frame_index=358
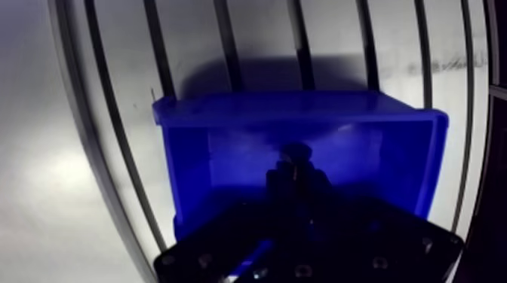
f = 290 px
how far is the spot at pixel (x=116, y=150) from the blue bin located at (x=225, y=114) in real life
0.128 m
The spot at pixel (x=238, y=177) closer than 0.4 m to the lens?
Yes
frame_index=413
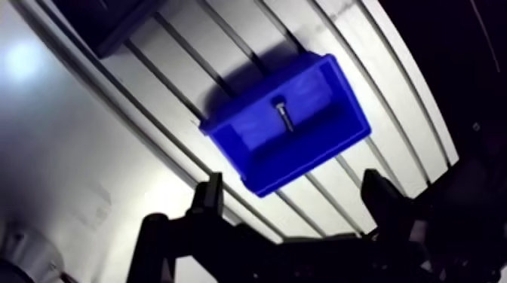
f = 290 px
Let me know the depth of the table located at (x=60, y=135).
0.364 m
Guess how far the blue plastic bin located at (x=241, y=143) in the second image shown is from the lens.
0.378 m
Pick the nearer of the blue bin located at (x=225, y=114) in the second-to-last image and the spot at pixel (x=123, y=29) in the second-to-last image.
The blue bin located at (x=225, y=114) in the second-to-last image
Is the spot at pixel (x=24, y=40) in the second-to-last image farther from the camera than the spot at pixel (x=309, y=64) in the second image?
No
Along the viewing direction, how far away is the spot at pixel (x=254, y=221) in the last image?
0.441 m
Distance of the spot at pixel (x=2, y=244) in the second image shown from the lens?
0.415 m
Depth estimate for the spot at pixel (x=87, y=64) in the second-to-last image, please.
0.200 m
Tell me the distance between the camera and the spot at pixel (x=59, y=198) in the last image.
0.409 m
